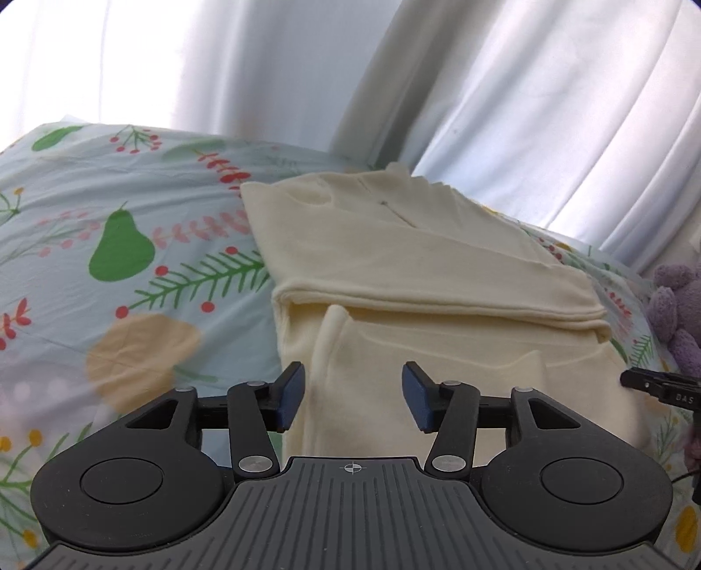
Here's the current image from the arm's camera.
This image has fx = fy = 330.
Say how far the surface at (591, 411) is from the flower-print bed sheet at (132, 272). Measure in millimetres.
Around 419 mm.
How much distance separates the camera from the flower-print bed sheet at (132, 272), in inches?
Around 7.9 in.
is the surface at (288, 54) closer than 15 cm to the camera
Nope.
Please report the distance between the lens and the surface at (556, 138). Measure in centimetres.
Around 44.5 cm.
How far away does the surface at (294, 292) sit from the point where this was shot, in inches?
Around 8.7 in.
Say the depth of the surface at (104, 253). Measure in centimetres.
Around 20.1 cm.
